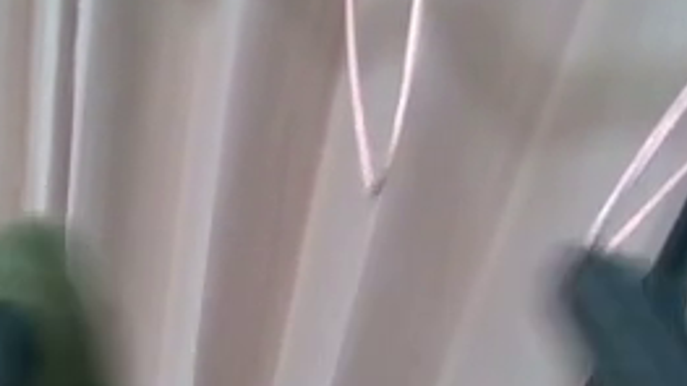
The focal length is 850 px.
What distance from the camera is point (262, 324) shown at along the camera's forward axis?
3.086 feet

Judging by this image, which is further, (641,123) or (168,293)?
(168,293)

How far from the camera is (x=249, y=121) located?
843 mm

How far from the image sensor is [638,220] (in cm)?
76.7

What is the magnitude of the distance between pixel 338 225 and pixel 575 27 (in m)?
0.287

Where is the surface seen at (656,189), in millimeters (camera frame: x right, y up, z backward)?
(262, 0, -753)

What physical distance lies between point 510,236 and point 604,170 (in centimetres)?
10.2

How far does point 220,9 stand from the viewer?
0.803m

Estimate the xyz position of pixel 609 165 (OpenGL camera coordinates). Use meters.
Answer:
(0.224, 0.020, -0.757)

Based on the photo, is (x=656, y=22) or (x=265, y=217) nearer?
(x=656, y=22)

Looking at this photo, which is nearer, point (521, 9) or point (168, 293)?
point (521, 9)

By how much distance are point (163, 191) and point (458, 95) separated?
1.086 feet

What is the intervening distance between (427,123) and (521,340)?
0.238 metres

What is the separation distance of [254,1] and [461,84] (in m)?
0.199

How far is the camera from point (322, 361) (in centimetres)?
93.9

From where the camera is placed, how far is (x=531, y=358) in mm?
857

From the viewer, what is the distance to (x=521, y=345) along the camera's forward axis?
0.853m

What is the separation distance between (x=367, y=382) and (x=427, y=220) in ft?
0.695

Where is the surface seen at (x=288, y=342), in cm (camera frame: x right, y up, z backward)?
(-6.1, -17.0, -94.2)

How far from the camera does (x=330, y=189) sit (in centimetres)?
84.7

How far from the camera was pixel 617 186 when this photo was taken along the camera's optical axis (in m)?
0.761
